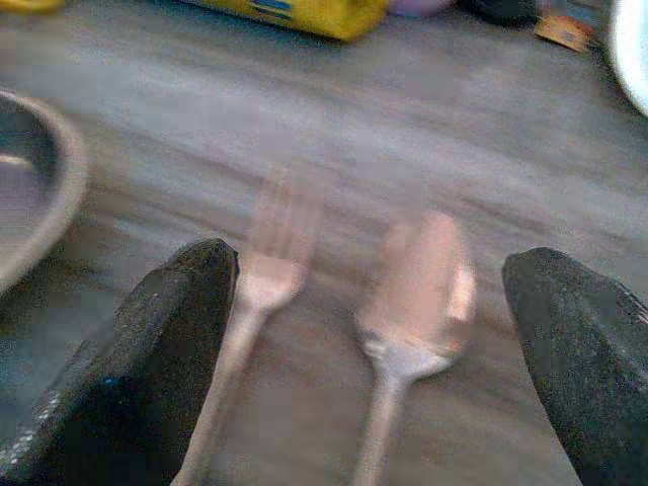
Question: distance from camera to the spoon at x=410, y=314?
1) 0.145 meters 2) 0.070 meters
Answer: 1

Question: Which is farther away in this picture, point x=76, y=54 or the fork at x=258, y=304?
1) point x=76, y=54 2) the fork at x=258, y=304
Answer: 1

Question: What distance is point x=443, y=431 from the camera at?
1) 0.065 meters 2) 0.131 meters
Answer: 2

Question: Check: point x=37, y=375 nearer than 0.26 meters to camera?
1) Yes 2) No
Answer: 1

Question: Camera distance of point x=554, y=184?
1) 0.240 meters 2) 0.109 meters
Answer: 1

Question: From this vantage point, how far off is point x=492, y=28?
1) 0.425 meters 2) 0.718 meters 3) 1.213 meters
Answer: 1

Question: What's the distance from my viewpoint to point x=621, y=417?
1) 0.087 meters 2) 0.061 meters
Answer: 2

